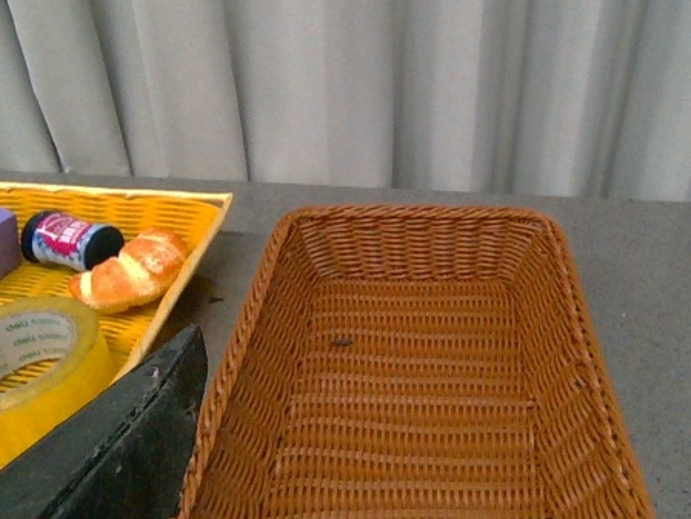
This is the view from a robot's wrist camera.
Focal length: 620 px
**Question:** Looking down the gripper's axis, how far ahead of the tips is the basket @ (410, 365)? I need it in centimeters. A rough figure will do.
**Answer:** 26 cm

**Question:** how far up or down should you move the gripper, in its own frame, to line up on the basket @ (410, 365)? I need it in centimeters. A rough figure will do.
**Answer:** 27 cm down

